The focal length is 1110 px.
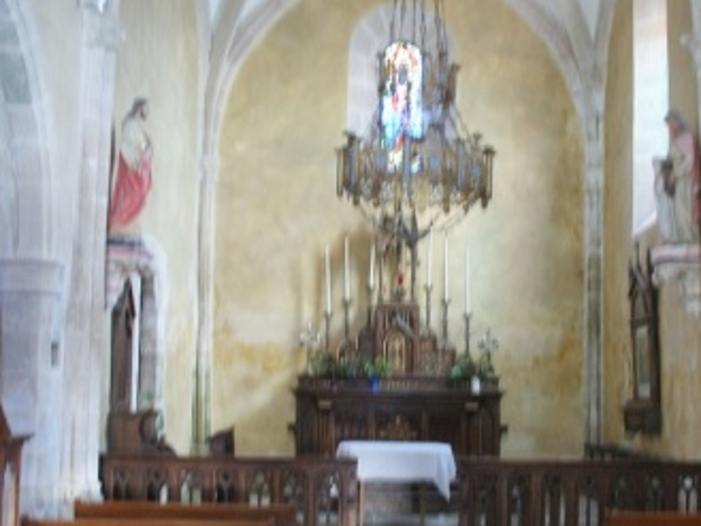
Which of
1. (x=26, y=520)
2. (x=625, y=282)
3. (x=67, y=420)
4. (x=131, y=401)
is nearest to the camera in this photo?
(x=26, y=520)

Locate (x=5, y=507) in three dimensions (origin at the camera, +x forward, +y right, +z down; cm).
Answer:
(693, -211, 151)

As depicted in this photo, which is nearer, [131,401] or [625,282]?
[131,401]

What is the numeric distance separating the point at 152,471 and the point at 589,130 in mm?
8934

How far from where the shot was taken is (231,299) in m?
16.1

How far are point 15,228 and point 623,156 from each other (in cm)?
794

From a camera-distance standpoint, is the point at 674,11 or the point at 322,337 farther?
the point at 322,337

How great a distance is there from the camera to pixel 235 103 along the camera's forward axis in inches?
650

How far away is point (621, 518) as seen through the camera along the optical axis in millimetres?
7738

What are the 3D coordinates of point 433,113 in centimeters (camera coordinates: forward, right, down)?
(1189, 89, -160)

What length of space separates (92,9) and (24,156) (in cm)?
164

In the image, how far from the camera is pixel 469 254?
16.1 m

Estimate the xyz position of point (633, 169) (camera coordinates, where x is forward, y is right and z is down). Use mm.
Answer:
(13479, 3486, -1157)

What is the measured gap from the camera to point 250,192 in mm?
16338

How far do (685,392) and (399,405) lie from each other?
4419 millimetres

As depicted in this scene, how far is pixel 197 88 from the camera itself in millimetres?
15596

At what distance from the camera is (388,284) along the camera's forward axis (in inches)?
612

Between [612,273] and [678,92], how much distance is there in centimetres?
419

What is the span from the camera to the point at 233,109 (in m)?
16.5

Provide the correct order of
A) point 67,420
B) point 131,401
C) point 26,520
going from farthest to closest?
point 131,401, point 67,420, point 26,520

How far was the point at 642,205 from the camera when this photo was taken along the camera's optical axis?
531 inches

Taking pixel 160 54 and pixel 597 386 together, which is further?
pixel 597 386

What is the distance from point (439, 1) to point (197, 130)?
4.15 metres
